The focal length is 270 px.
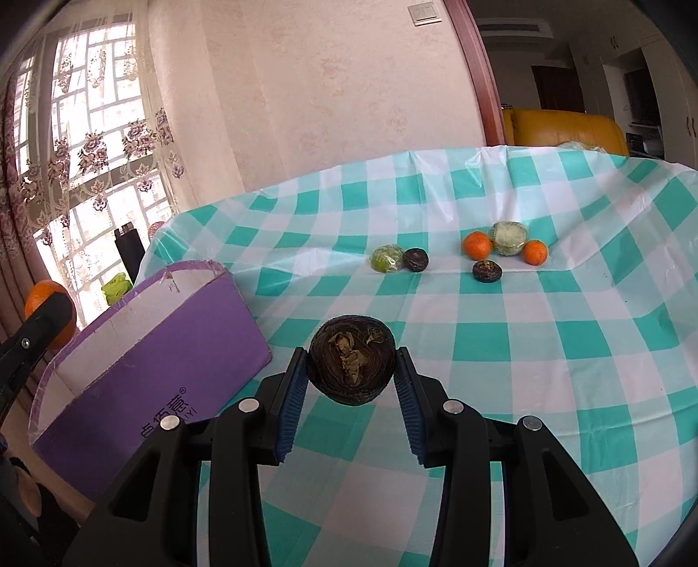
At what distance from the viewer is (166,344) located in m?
0.189

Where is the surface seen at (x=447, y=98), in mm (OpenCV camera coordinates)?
(292, -575, 622)

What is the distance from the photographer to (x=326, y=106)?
80.1 cm

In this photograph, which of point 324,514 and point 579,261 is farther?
point 579,261

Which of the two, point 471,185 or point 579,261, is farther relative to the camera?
point 471,185

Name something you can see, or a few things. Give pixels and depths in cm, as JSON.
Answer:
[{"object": "checked tablecloth", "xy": [545, 349], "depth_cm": 20.2}, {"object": "purple box", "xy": [153, 362], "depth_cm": 17.7}, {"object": "dark brown round fruit", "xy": [351, 360], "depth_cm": 10.6}]

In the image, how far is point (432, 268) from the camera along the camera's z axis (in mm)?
393

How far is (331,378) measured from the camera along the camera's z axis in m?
0.107

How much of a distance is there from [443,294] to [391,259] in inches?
4.45

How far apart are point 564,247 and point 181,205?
1.398 meters

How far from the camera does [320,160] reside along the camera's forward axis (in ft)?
3.088

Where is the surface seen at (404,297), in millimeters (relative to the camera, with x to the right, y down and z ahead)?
(69, 11, 344)

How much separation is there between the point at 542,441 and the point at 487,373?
167 millimetres

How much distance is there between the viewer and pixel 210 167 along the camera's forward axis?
879mm

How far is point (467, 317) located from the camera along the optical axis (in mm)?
277

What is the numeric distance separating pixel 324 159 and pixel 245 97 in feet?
1.388

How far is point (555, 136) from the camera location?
86.8 cm

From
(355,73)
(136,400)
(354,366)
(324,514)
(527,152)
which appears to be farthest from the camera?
(355,73)
